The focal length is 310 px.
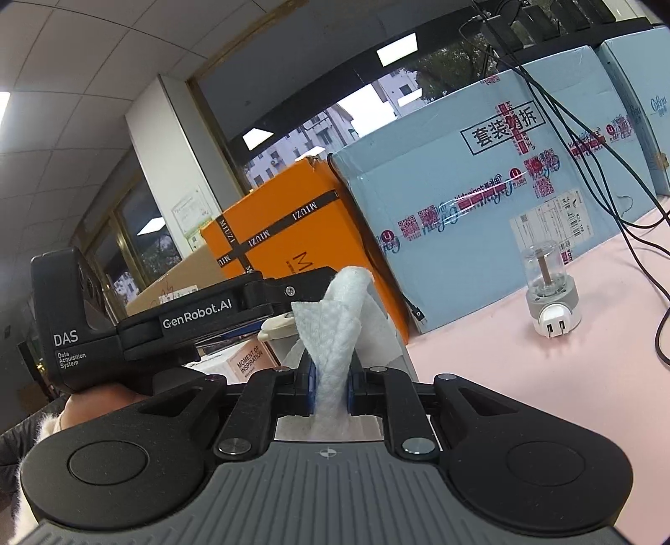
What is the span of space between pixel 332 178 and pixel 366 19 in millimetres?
3295

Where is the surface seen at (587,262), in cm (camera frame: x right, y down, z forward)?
(35.8, -2.5, 31.6)

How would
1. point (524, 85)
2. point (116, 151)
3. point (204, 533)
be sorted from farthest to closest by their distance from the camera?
point (116, 151)
point (524, 85)
point (204, 533)

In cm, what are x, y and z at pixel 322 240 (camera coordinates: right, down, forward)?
(-0.5, -5.3, 41.9)

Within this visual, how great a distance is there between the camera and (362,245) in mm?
422

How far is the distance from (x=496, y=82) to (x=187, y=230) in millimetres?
2135

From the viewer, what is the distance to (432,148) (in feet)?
1.225

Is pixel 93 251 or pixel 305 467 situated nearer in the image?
pixel 305 467

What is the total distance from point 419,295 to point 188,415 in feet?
1.295

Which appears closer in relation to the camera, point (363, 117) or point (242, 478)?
point (242, 478)

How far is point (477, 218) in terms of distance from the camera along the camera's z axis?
380mm

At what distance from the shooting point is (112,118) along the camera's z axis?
190.5 cm

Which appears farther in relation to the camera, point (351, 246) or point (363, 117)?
point (363, 117)

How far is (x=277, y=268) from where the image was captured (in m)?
0.447

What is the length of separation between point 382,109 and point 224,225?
367.4cm

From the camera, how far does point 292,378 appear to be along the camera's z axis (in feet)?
0.318

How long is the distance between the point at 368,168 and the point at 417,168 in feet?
0.217

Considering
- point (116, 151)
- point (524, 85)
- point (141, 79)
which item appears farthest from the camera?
point (116, 151)

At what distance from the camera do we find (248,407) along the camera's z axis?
7.2 cm

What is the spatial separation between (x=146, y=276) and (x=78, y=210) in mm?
1246

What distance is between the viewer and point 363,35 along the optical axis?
8.938 ft

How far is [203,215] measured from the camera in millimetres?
2005

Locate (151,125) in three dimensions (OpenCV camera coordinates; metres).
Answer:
(-1.340, -1.196, 1.927)
